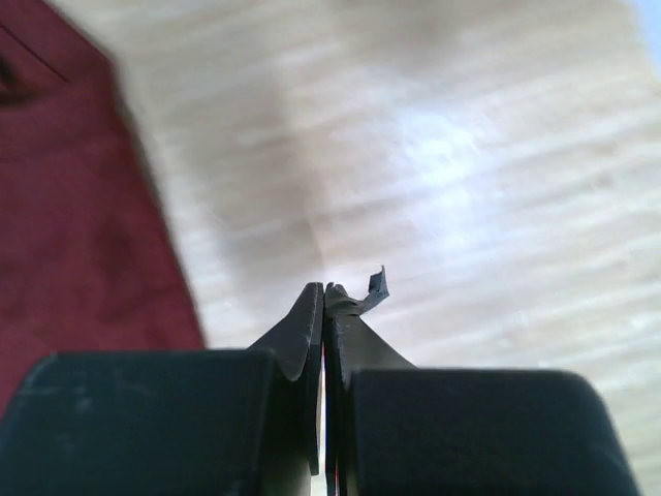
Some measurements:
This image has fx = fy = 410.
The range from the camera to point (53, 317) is 17.1 cm.
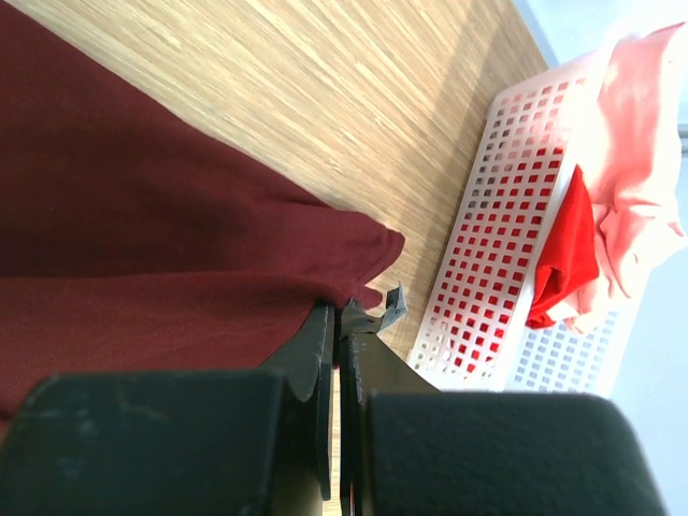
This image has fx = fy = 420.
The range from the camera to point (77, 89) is 18.0 cm.
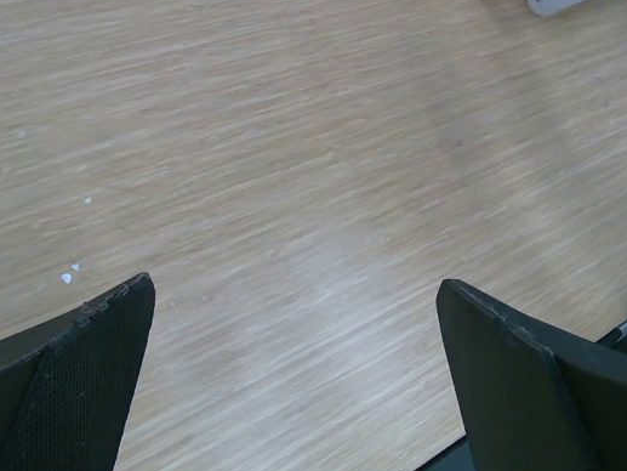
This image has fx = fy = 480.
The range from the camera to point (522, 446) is 9.7 cm.
